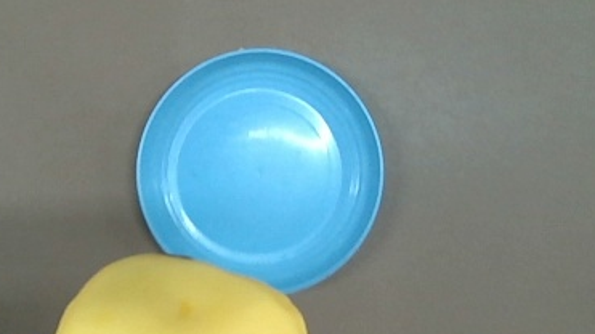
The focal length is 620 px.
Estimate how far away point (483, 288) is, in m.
0.518
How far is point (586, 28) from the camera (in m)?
0.497
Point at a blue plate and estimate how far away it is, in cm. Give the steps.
Position in the image: (259, 162)
Edge pixels: (146, 124), (378, 202)
Size in the image = √((378 - 146)² + (202 - 124)²) = 245 px
Actual size ≈ 19.5 cm
Depth = focal length × actual size / size in the image = 620 × 19.5 / 245 = 49.3 cm
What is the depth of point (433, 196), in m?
0.513
